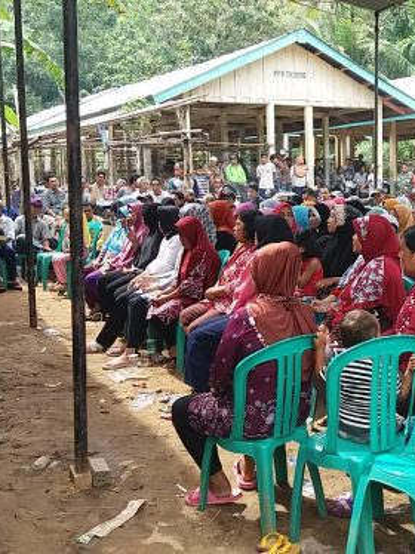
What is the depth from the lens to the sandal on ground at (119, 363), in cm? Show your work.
Opposite edges: (103, 366), (136, 361)
Physical size across the line of sight: about 26.1 cm
Apparent size = sqrt((136 - 103)^2 + (366 - 361)^2) = 33 px
Focal length: about 780 px
Depth = focal length * physical size / apparent size = 780 * 26.1 / 33 = 616.9 cm
